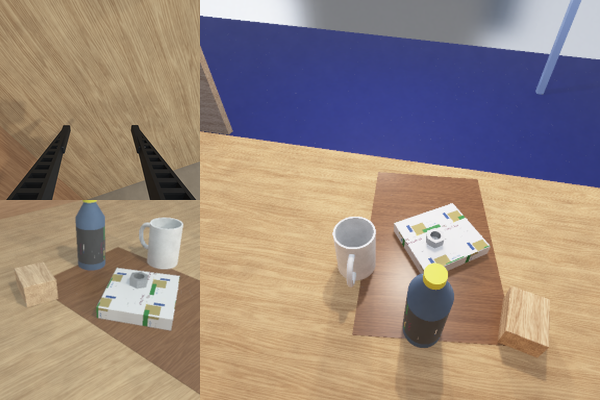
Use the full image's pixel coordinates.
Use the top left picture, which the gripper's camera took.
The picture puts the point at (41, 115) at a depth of 34 centimeters.
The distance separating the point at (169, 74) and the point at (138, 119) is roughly 12 centimeters.
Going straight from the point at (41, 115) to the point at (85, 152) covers 16 centimeters.
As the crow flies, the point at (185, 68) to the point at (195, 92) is 7 centimeters.
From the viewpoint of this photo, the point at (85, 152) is 40 centimeters away.
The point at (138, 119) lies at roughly 35 centimeters from the camera.
